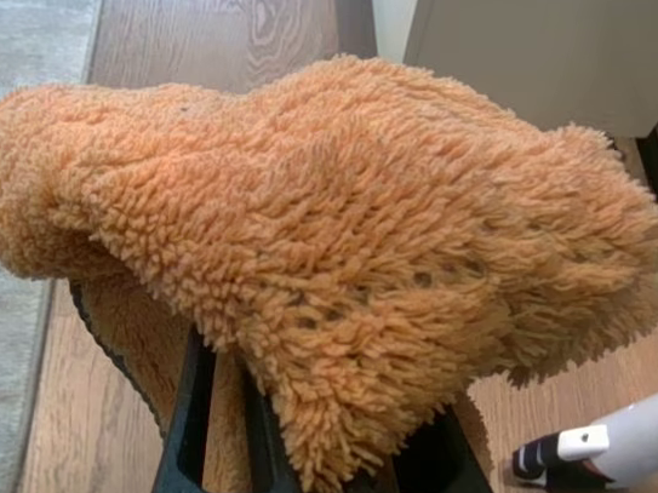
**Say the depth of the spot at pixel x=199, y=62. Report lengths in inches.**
53.0

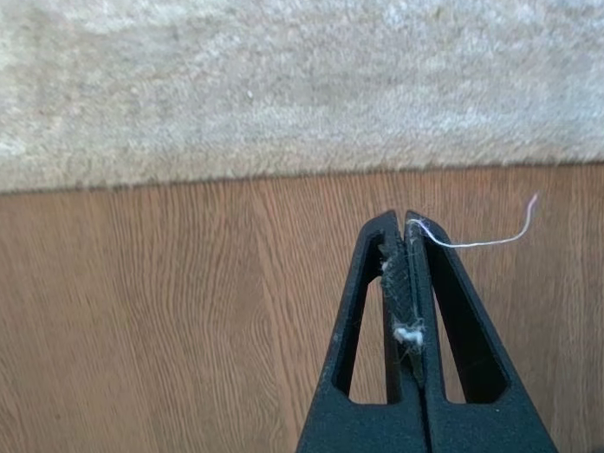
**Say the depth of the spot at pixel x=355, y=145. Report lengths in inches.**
17.1

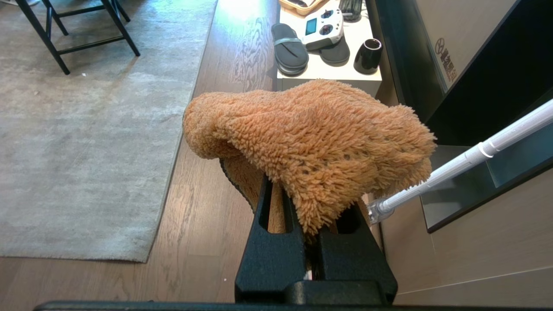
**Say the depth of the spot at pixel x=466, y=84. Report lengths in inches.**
27.3

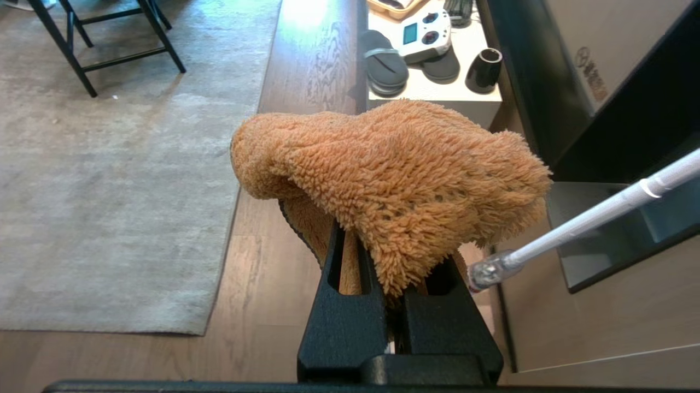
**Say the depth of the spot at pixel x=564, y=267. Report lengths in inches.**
29.9

